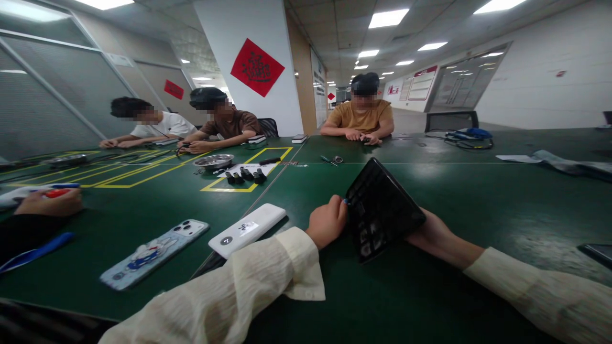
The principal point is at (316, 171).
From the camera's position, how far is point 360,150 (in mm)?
848

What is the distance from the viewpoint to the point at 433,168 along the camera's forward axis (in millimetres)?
594

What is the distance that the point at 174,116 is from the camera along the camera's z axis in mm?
1609

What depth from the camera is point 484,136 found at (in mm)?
904

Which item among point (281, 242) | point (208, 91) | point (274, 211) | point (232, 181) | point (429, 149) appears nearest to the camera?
point (281, 242)

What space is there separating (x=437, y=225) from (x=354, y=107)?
131.7 centimetres

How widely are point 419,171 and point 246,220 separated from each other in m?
0.62

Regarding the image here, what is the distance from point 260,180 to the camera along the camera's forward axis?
0.54m

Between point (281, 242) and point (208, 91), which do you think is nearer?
point (281, 242)

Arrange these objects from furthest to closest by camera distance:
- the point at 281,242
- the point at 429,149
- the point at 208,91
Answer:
the point at 208,91 → the point at 429,149 → the point at 281,242

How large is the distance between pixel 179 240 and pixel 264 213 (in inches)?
7.05

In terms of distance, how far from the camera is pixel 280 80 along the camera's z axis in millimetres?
2525

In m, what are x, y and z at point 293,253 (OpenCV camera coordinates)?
(-0.035, 0.167, 0.227)

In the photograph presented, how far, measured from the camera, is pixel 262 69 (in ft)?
7.94

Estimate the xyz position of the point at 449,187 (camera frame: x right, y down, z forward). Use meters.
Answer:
(0.429, 0.069, 0.479)

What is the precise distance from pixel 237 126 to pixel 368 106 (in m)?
1.12

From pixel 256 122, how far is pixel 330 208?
126.4cm

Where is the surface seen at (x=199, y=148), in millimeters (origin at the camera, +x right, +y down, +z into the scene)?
(-774, -197, 980)

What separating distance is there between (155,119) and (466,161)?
2726mm

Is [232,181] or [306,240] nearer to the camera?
[306,240]

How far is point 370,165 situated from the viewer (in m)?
0.35

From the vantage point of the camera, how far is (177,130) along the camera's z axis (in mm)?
1594
